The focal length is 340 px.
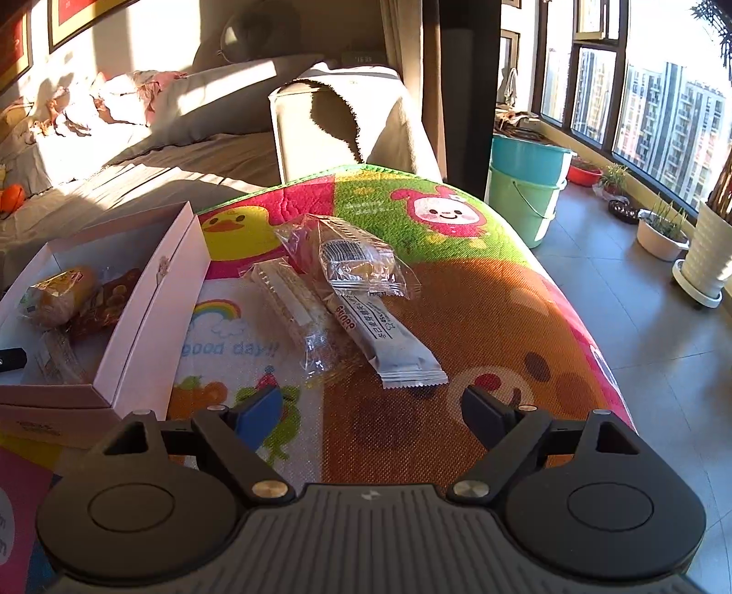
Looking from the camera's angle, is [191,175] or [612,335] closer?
[191,175]

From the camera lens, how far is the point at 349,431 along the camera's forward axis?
6.97 inches

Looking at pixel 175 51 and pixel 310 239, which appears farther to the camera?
pixel 175 51

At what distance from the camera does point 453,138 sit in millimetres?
1036

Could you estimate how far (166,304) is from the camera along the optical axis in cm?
20.5

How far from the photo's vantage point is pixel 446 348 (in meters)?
0.213

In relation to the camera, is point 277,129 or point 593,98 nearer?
point 277,129

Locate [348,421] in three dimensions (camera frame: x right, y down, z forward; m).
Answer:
(-0.012, 0.062, 0.182)

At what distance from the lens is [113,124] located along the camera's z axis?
0.942 m

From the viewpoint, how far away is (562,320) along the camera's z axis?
0.242 meters

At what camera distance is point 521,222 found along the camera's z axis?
4.007ft

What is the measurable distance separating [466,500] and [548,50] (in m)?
4.016

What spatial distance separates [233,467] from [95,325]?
0.836 feet

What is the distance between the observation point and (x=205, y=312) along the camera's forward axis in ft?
0.820

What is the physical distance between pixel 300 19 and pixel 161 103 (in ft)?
2.019

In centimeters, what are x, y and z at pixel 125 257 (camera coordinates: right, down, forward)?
(-23.3, -4.9, 26.1)

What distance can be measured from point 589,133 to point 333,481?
10.923 ft
